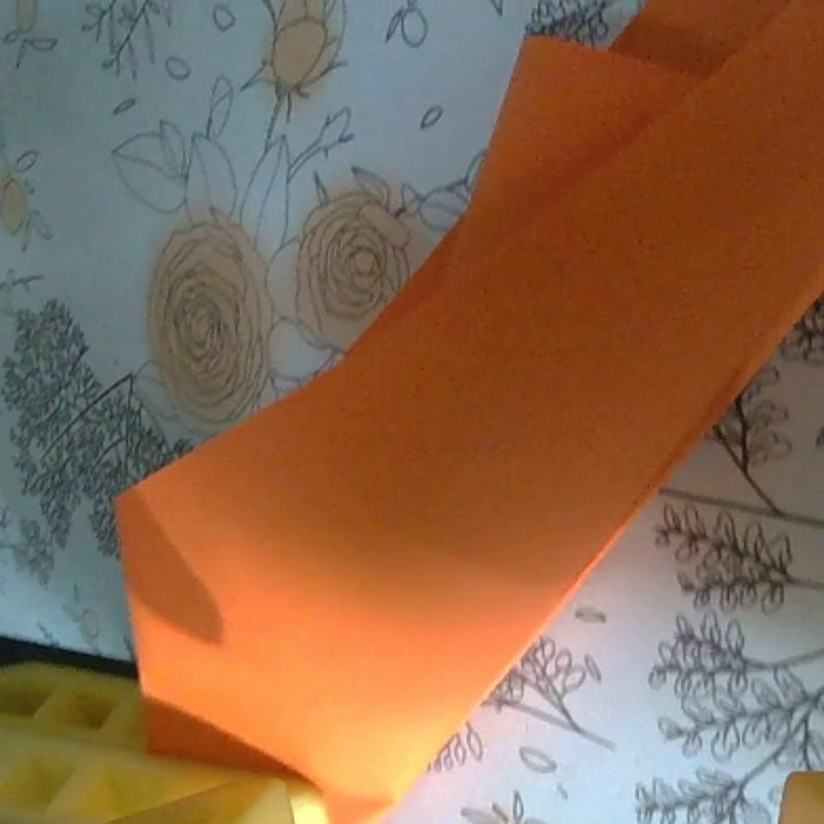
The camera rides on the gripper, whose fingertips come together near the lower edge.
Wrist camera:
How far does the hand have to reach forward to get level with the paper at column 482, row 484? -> 26 mm.
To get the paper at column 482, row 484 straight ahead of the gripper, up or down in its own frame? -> Up.
